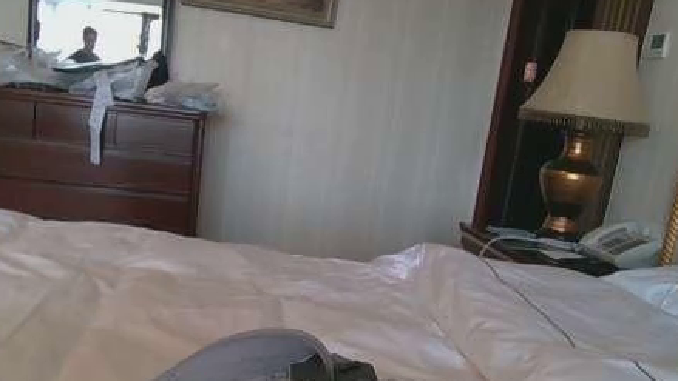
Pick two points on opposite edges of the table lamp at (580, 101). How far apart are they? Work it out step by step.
Real span ≈ 58.9 cm
Opposite edges: (572, 31), (593, 198)
Span in pixels = √((593 - 572)² + (198 - 31)²) = 168 px
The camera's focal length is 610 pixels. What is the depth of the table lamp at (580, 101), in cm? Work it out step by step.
Distance = focal length · real span / span in pixels = 610 · 58.9 / 168 = 213.9 cm
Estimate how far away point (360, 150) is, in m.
3.42
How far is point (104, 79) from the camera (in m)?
2.73
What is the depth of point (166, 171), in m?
2.84
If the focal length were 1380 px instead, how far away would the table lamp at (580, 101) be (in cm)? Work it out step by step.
Distance = focal length · real span / span in pixels = 1380 · 58.9 / 168 = 483.8 cm
